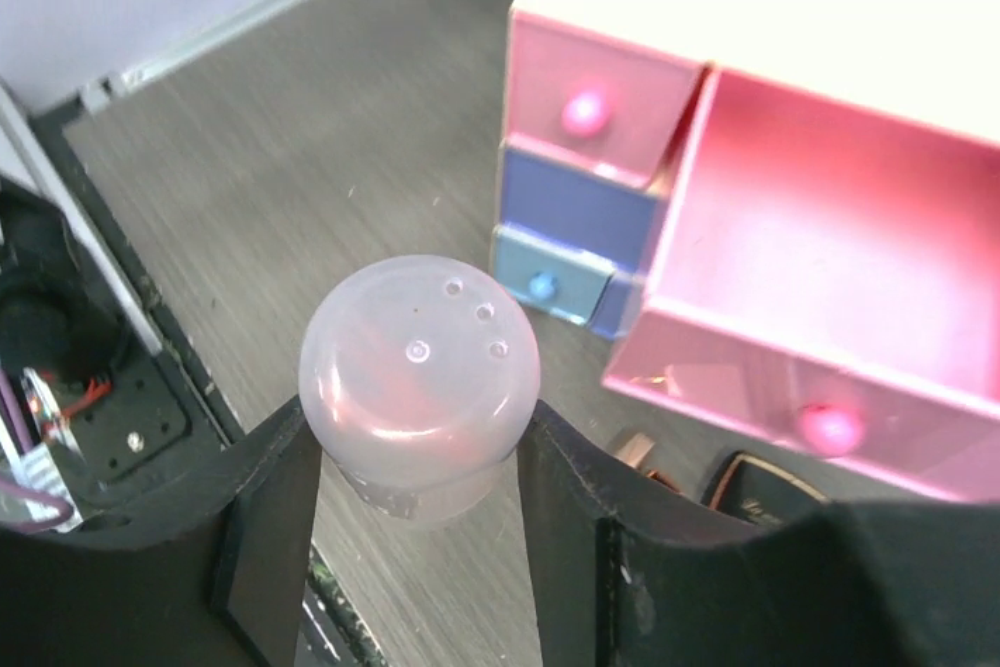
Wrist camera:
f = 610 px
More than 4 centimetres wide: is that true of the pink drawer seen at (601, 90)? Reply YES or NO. YES
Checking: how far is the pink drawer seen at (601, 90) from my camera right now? 25.0 centimetres
